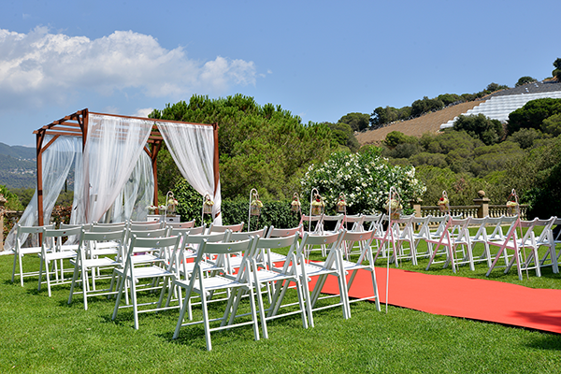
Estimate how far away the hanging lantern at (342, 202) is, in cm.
757.4
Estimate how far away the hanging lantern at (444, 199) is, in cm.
680.5
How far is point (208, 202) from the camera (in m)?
8.016
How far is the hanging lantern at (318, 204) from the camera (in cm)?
650.0
